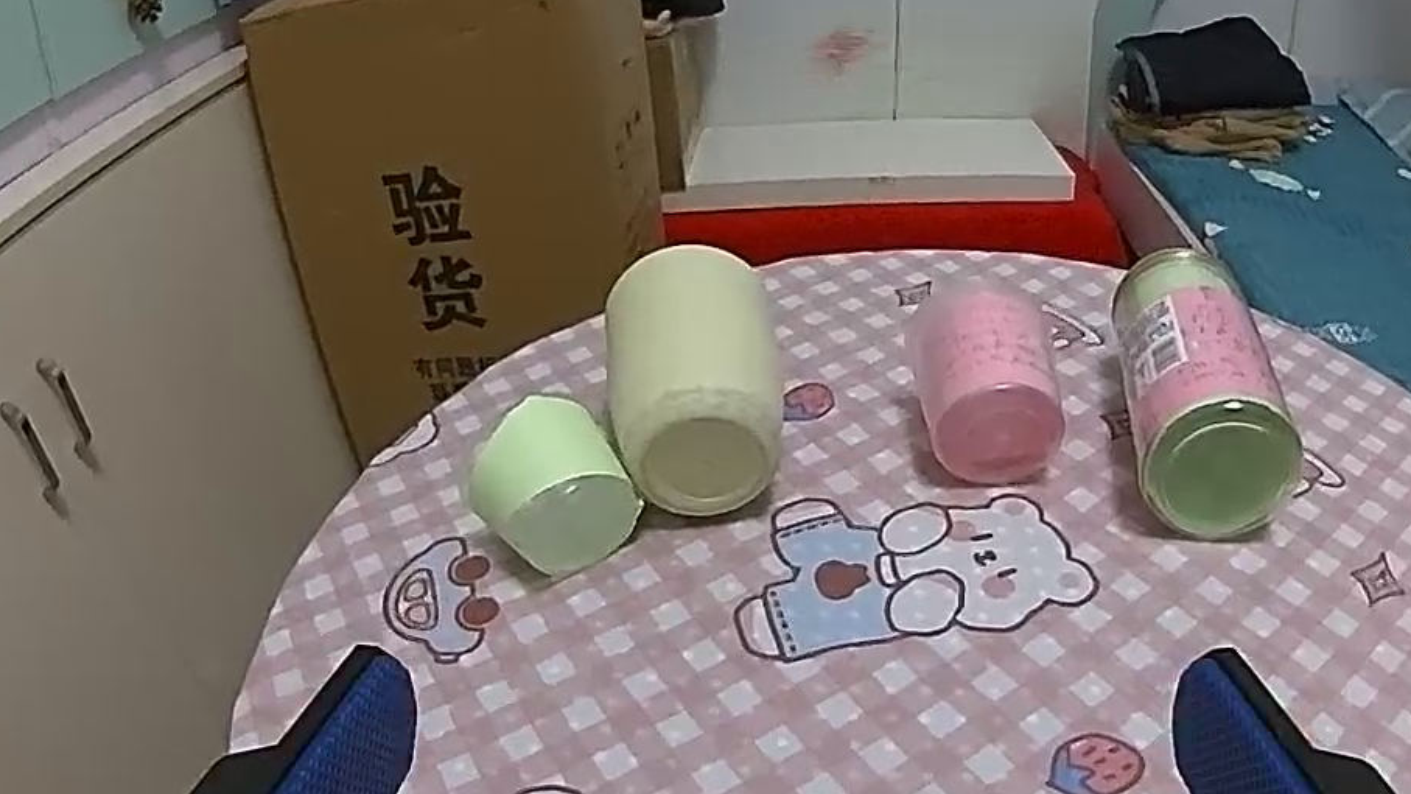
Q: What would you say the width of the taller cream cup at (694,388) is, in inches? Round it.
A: About 3 in.
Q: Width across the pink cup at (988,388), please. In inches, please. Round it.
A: It's about 2 in across.
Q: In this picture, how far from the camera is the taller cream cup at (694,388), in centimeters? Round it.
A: I'd say 36 cm.
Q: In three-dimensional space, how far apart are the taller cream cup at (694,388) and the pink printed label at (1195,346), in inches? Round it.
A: They're about 8 in apart.
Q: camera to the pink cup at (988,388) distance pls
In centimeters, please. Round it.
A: About 38 cm.
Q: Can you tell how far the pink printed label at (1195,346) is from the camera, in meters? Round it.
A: Somewhere near 0.37 m.
